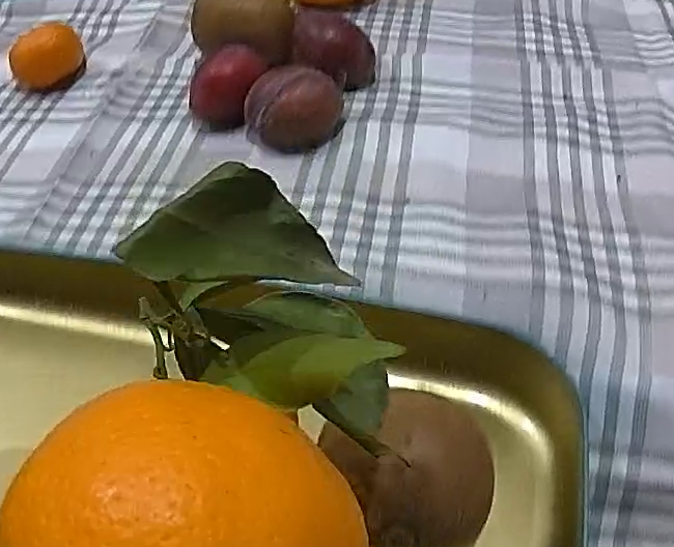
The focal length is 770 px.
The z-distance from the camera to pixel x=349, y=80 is 38 centimetres.
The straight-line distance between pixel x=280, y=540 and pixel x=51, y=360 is 21 centimetres.
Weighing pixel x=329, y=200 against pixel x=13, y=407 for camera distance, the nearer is pixel x=13, y=407.
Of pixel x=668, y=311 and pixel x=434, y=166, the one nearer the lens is pixel x=668, y=311.
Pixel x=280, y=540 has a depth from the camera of 10 centimetres.
